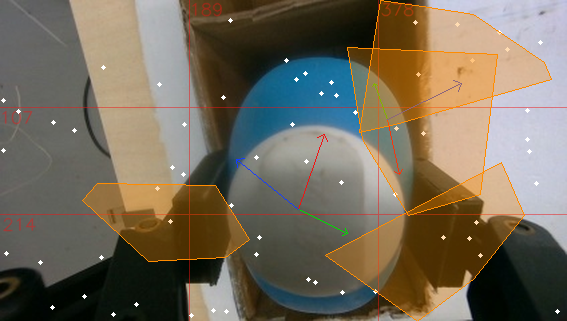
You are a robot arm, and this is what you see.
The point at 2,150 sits 115 centimeters from the camera.
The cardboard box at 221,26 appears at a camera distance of 13 centimeters.
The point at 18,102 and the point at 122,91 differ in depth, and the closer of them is the point at 122,91.
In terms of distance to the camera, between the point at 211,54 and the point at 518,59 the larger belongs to the point at 518,59.
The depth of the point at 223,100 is 15 centimeters.
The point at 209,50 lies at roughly 14 centimeters from the camera.
